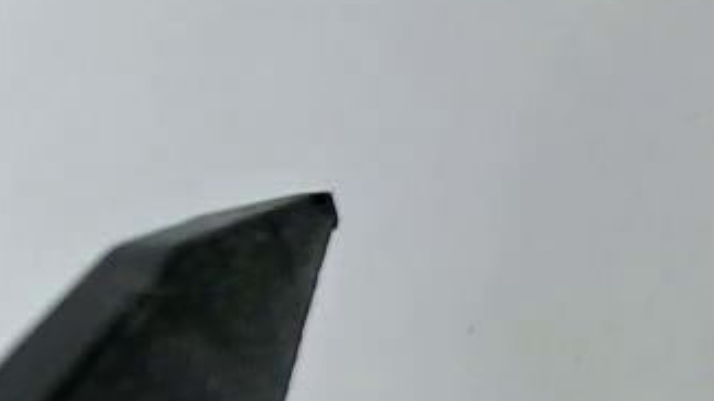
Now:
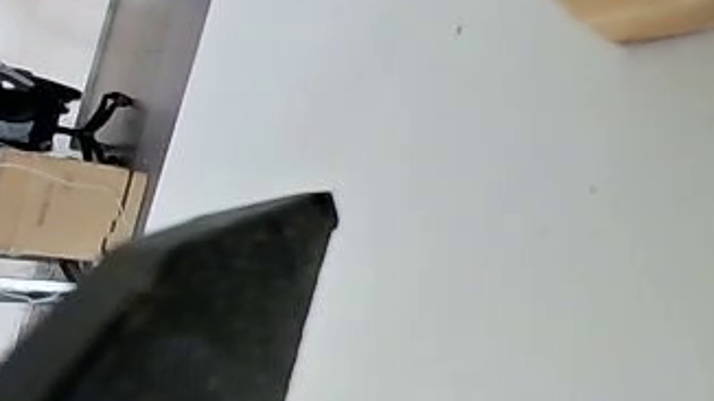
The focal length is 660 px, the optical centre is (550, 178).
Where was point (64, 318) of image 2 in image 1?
on the gripper
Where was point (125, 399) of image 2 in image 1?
on the gripper
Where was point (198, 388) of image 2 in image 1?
on the gripper
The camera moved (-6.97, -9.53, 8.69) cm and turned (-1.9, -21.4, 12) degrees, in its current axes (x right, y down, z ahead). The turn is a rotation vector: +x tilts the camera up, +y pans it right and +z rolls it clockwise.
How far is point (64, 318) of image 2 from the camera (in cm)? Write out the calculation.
In image 1: it moves with the camera, so can't triangulate
Estimated depth: about 5.8 cm
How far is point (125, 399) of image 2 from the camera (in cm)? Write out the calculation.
In image 1: it moves with the camera, so can't triangulate
Estimated depth: about 5.6 cm
